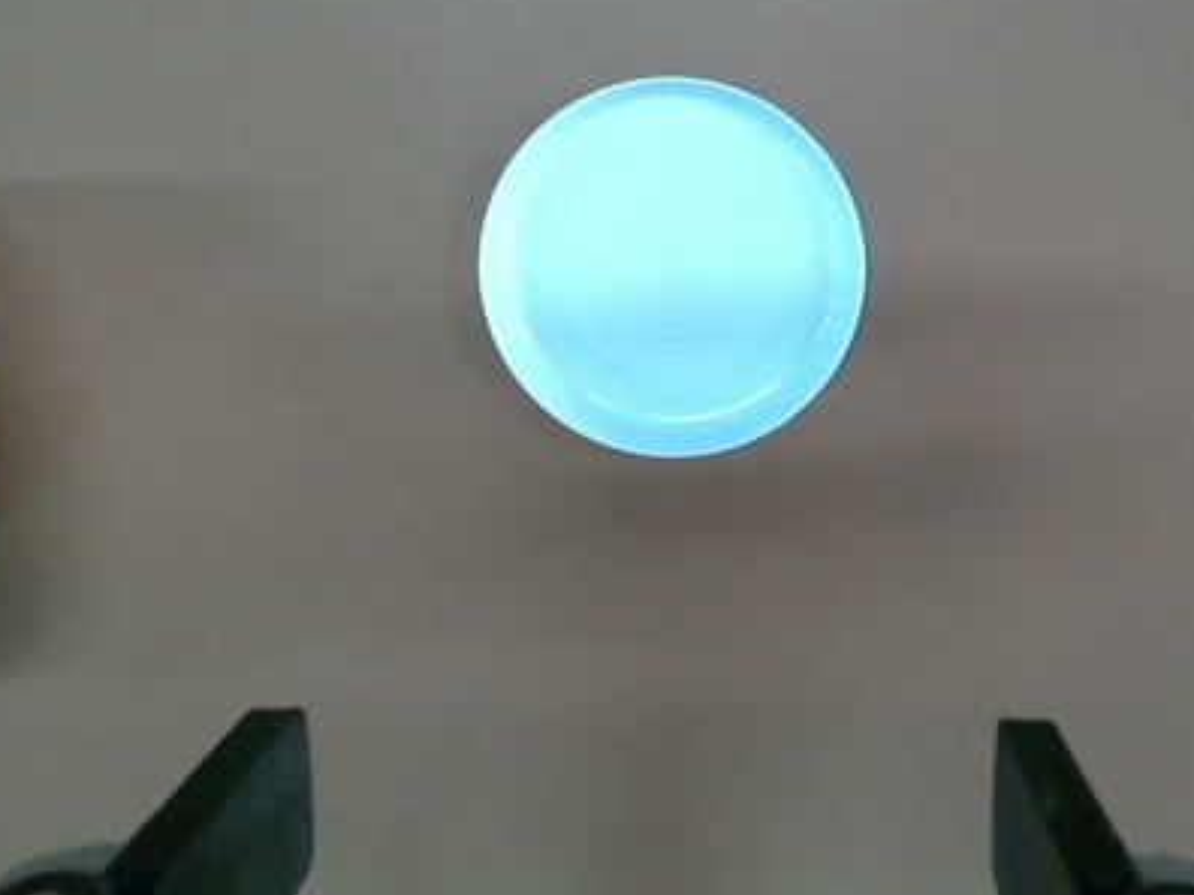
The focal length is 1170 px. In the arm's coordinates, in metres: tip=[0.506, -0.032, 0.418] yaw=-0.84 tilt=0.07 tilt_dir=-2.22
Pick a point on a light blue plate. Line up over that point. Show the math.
Light blue plate: pixel (667, 248)
Where the gripper would land: (698, 290)
Offset right in the picture ~ -0.015 m
Offset up in the picture ~ 0.021 m
Picture right, in the arm's axes = (cos(yaw), sin(yaw)) = (cos(-0.84), sin(-0.84)) = (0.667, -0.745)
Picture up, in the arm's axes = (-sin(yaw), cos(yaw)) = (0.745, 0.667)
Move = offset right * picture right + offset up * picture up = -0.015 * (0.667, -0.745) + 0.021 * (0.745, 0.667) = (0.006, 0.025) m
Goal = tip + move = (0.506, -0.032) + (0.006, 0.025) = (0.512, -0.007) m
Distance to move = sqrt(0.006**2 + 0.025**2) = 0.026 m
Lined up to begin with (within 0.02 m)? 0.026 >= 0.02, so no
